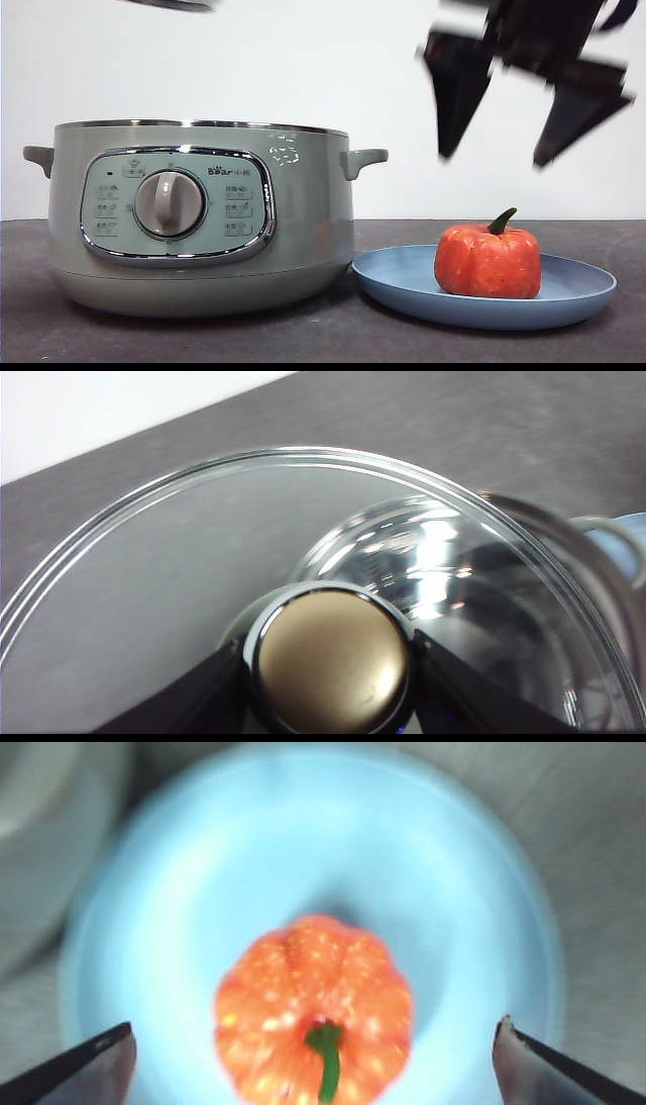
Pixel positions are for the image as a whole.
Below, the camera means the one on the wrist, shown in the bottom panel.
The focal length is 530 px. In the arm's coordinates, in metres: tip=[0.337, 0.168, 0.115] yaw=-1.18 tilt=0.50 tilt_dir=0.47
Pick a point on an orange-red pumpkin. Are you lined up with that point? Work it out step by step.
Orange-red pumpkin: pixel (315, 1019)
Spot straight below the gripper: (319, 1027)
Offset right in the picture ≈ -0.002 m
Offset up in the picture ≈ 0.003 m
Picture right, in the arm's axes = (cos(yaw), sin(yaw)) = (cos(-1.18), sin(-1.18)) = (0.381, -0.925)
Picture up, in the arm's axes = (-sin(yaw), cos(yaw)) = (0.925, 0.381)
Move = offset right * picture right + offset up * picture up = -0.002 * (0.381, -0.925) + 0.003 * (0.925, 0.381) = (0.002, 0.003) m
Goal = tip + move = (0.337, 0.168) + (0.002, 0.003) = (0.339, 0.171) m
Distance to move = sqrt(0.002^2 + 0.003^2) = 0.004 m
Lined up (within 0.02 m)? 0.004 < 0.02, so yes
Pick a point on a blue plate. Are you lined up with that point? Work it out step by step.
Blue plate: pixel (284, 843)
Spot straight below the gripper: (319, 1027)
Offset right in the picture ≈ -0.018 m
Offset up in the picture ≈ 0.080 m
Picture right, in the arm's axes = (cos(yaw), sin(yaw)) = (cos(-1.18), sin(-1.18)) = (0.381, -0.925)
Picture up, in the arm's axes = (-sin(yaw), cos(yaw)) = (0.925, 0.381)
Move = offset right * picture right + offset up * picture up = -0.018 * (0.381, -0.925) + 0.080 * (0.925, 0.381) = (0.067, 0.047) m
Goal = tip + move = (0.337, 0.168) + (0.067, 0.047) = (0.404, 0.215) m
Distance to move = sqrt(0.067^2 + 0.047^2) = 0.082 m
Lined up (within 0.02 m)? 0.082 >= 0.02, so no
